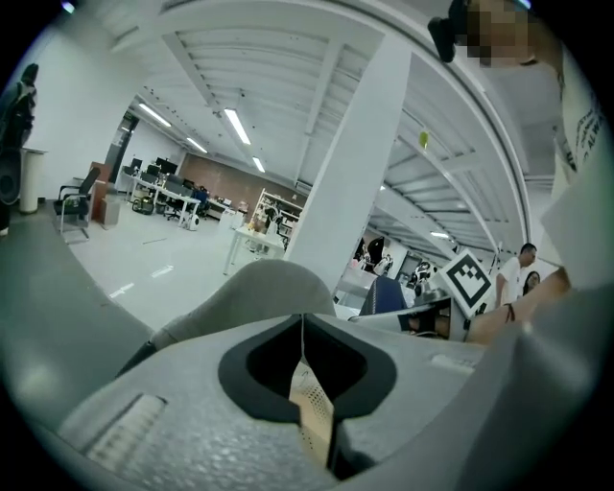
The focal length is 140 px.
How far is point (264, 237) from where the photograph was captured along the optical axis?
7.389 feet

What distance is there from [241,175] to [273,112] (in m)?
2.620

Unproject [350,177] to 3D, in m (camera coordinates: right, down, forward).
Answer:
(0.161, -0.234, 0.475)

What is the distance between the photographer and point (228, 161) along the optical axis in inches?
160.20

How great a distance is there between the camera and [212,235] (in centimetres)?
366.9

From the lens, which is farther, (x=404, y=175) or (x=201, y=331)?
(x=404, y=175)

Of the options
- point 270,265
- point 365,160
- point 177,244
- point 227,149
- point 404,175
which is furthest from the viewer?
point 227,149

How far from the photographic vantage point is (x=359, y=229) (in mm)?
511

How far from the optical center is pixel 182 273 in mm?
1692

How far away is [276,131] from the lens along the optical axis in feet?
8.681

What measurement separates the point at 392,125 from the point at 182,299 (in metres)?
2.277

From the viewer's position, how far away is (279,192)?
433.2cm

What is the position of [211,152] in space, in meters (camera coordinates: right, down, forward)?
(-3.166, -3.084, 3.933)

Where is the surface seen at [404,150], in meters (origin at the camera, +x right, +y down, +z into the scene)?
(0.587, -0.555, 0.669)

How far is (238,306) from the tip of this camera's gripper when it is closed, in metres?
0.307

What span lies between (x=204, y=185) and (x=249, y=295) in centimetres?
550.6

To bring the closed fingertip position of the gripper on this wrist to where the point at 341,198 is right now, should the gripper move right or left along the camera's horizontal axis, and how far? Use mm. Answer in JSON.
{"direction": "right", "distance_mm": 117}

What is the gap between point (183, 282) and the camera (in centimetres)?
155.4

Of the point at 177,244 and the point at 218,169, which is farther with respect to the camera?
the point at 218,169

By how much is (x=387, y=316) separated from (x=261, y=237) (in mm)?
2195

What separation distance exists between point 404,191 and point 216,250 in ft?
11.290

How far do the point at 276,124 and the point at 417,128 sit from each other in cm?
245.0

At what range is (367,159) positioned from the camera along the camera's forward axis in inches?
18.49

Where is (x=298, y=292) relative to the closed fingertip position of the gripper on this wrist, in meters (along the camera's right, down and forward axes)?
(-0.026, 0.087, 0.288)

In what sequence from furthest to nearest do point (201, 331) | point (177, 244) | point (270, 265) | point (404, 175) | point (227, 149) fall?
1. point (227, 149)
2. point (177, 244)
3. point (404, 175)
4. point (270, 265)
5. point (201, 331)

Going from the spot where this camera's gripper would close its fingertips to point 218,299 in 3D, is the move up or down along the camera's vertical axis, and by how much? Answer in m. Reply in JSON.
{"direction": "down", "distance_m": 0.079}

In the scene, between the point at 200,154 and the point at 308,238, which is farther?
the point at 200,154
